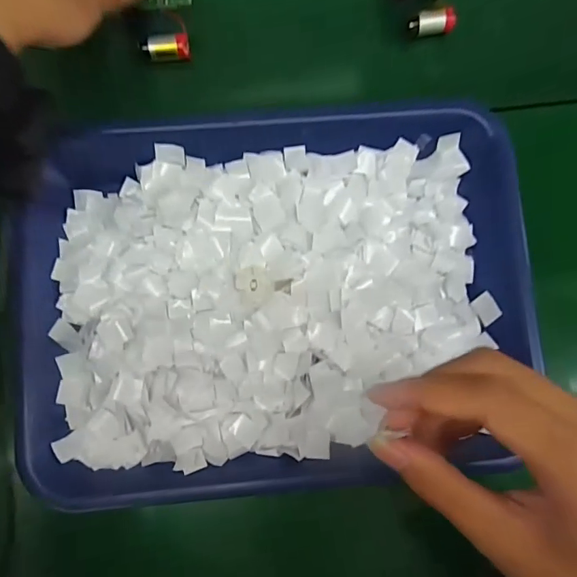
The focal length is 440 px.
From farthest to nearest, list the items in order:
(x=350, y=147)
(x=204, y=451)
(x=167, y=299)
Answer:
(x=350, y=147) → (x=167, y=299) → (x=204, y=451)

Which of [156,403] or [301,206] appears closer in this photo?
[156,403]

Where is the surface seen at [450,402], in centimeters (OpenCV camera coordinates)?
(6.1, 4.3, 16.4)

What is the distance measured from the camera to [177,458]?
0.279 m

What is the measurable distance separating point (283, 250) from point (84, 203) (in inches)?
5.87

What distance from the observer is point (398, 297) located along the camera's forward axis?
0.312 metres

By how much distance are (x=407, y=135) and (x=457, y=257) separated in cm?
9.4

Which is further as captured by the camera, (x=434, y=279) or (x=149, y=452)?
(x=434, y=279)

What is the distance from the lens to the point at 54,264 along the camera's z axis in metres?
0.303

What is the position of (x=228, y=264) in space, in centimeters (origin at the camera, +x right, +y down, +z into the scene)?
(-4.2, -1.6, 31.1)

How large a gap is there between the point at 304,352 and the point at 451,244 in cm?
13.4

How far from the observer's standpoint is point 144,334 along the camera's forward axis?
29.3cm

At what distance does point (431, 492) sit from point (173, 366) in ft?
0.605

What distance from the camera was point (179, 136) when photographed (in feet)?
1.050

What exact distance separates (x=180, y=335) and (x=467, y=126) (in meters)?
0.247

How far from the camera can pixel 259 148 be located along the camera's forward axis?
32.8cm

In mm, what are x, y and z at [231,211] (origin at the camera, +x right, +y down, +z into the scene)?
(-41, -53, 323)

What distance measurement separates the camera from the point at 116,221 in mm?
318

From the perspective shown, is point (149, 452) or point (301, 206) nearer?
point (149, 452)

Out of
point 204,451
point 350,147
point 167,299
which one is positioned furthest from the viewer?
point 350,147

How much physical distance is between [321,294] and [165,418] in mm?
132

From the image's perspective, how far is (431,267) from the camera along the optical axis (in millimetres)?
324

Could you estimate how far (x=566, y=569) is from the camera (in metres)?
0.158
